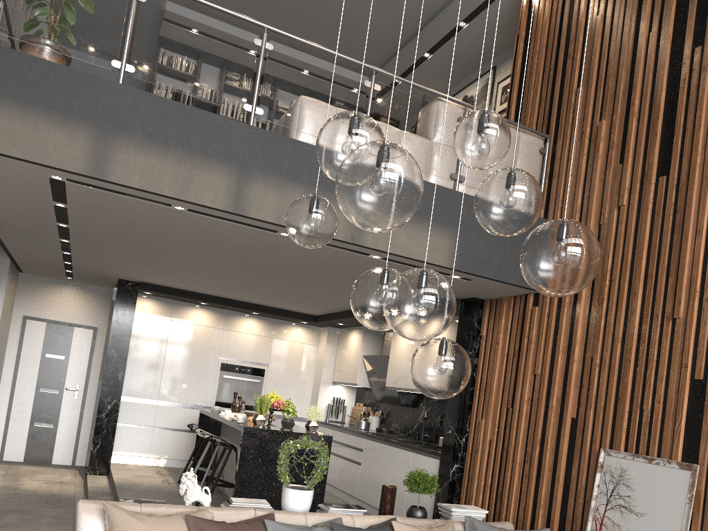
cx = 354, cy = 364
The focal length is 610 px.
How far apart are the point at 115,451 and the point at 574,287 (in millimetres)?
7499

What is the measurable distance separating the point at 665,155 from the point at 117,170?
359 cm

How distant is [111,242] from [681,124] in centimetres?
464

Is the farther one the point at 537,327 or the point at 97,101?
the point at 537,327

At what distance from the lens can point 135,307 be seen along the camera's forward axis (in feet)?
26.8

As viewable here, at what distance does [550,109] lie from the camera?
208 inches

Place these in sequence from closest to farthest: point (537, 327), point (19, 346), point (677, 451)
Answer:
point (677, 451) < point (537, 327) < point (19, 346)

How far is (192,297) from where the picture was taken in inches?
317

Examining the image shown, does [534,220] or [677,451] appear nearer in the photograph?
[534,220]

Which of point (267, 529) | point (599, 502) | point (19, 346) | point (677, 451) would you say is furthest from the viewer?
point (19, 346)

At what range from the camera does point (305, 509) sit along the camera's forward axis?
404 centimetres

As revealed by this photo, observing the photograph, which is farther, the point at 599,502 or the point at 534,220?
the point at 599,502

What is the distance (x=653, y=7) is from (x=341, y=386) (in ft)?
19.8

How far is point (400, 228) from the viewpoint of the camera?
4463 mm

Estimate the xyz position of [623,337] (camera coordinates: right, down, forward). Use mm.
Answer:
(1876, -183, 4215)

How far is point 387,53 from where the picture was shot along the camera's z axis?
7.72m

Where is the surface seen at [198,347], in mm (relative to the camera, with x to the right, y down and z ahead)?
(-2196, -234, 8524)

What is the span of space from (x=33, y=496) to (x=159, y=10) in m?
5.16

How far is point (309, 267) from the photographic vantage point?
17.7 feet

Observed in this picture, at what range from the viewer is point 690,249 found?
3.82 m

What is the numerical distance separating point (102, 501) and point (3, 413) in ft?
20.6

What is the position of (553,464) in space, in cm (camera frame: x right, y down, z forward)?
(153, 77, 463)

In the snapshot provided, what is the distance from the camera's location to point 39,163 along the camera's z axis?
349 centimetres
